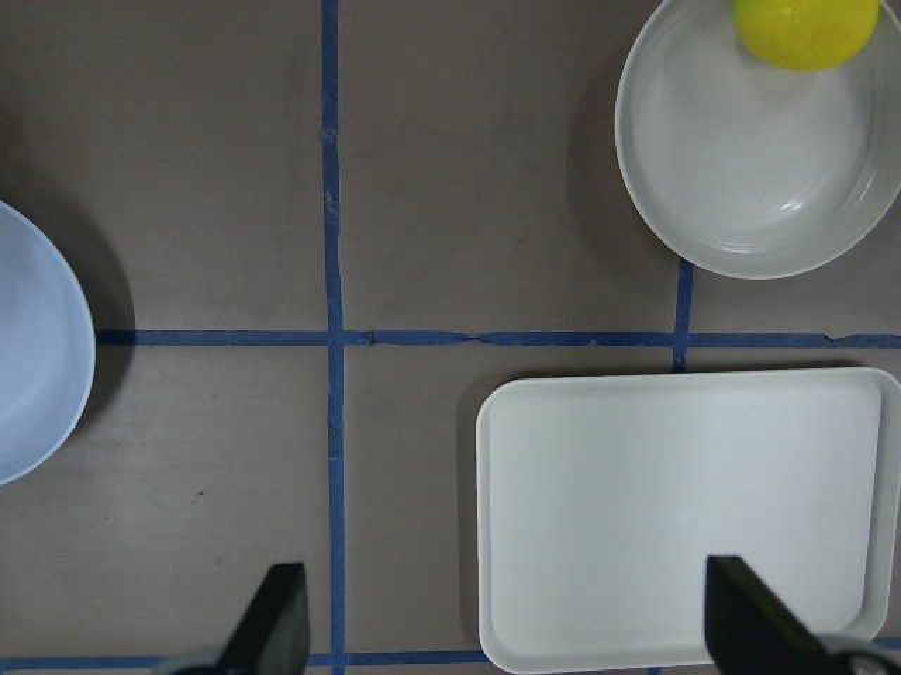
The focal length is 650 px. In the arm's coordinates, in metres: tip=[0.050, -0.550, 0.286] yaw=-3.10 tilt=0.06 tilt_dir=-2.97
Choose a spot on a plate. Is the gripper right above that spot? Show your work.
Plate: at (762, 168)
Where the gripper would land: (448, 378)
Offset right in the picture ~ 0.212 m
Offset up in the picture ~ 0.137 m
Picture right, in the arm's axes = (cos(yaw), sin(yaw)) = (cos(-3.10), sin(-3.10)) = (-0.999, -0.042)
Picture up, in the arm's axes = (-sin(yaw), cos(yaw)) = (0.042, -0.999)
Move = offset right * picture right + offset up * picture up = 0.212 * (-0.999, -0.042) + 0.137 * (0.042, -0.999) = (-0.206, -0.146) m
Goal = tip + move = (0.050, -0.550) + (-0.206, -0.146) = (-0.156, -0.696) m
Length of the move = sqrt((-0.206)**2 + (-0.146)**2) = 0.252 m
Lined up (within 0.02 m)? 0.252 >= 0.02, so no
